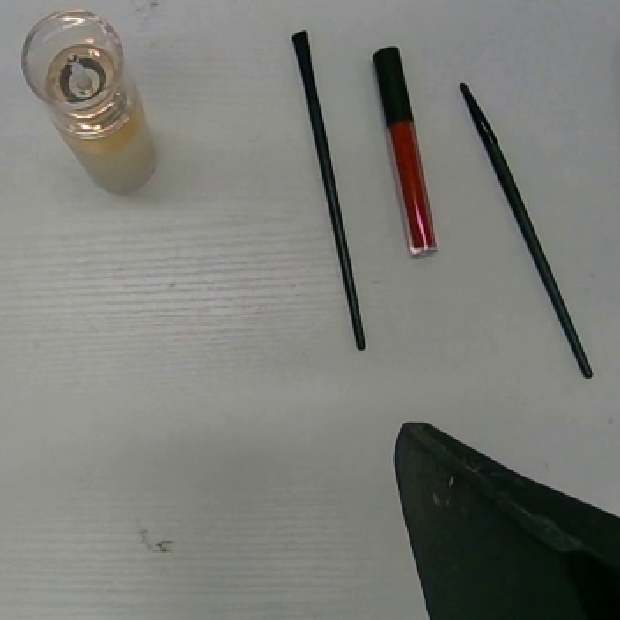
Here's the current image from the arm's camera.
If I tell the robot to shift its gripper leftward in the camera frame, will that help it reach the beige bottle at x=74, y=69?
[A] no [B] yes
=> B
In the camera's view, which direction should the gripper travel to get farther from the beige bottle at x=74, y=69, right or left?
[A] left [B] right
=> B
